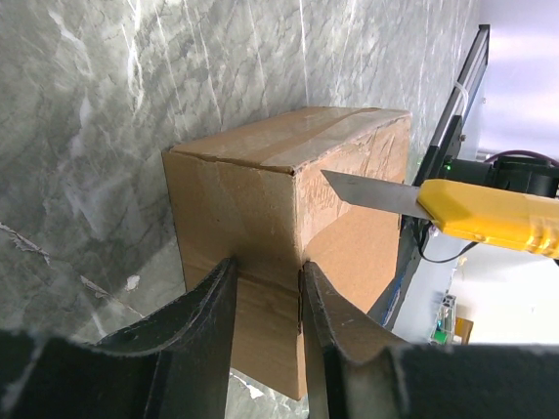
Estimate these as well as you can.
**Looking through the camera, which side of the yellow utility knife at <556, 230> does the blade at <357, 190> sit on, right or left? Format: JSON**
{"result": "left"}

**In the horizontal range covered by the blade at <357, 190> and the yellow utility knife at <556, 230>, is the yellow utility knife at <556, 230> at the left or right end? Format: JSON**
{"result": "right"}

